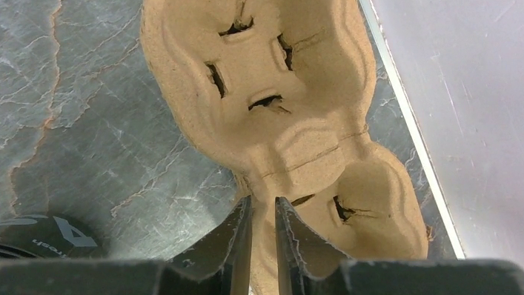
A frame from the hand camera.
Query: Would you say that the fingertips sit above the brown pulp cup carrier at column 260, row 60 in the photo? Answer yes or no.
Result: No.
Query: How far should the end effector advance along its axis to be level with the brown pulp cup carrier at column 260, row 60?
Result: About 0.086 meters along the axis.
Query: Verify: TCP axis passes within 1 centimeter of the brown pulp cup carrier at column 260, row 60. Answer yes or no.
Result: no
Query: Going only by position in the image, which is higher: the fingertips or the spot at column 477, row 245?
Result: The fingertips are higher in the image.
